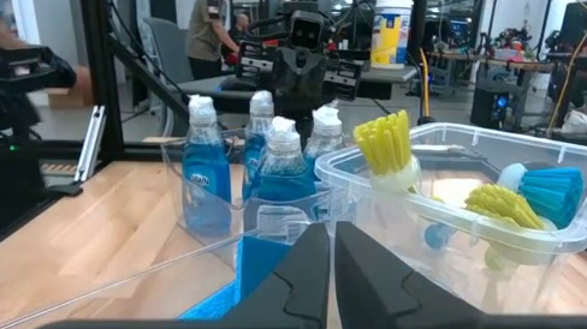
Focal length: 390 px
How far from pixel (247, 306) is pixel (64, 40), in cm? 590.1 cm
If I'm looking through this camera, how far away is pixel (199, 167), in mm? 468 mm
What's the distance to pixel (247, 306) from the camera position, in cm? 6.1 cm
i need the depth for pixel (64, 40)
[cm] 494.9 cm
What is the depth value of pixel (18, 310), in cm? 35.6 cm
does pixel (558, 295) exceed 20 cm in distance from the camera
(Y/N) Y
